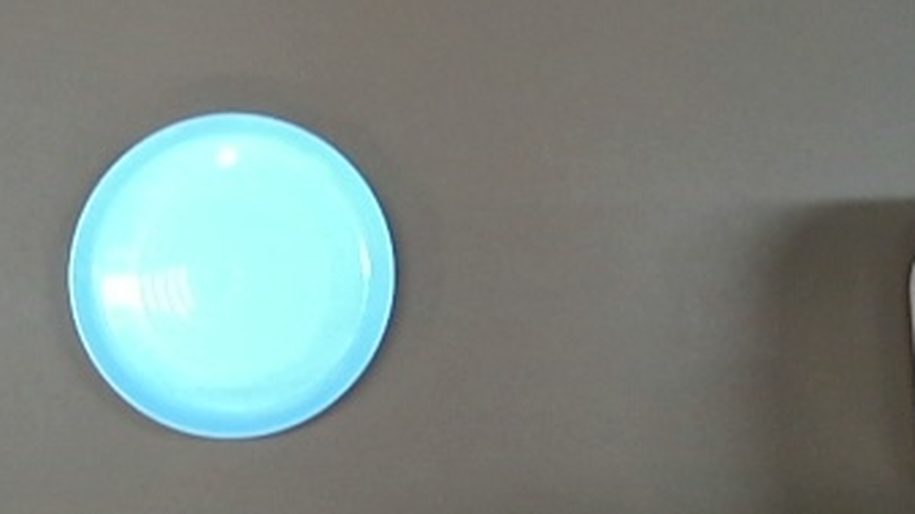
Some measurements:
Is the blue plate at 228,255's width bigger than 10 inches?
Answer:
Nope.
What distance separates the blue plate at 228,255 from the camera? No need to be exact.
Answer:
About 61 centimeters from the camera.
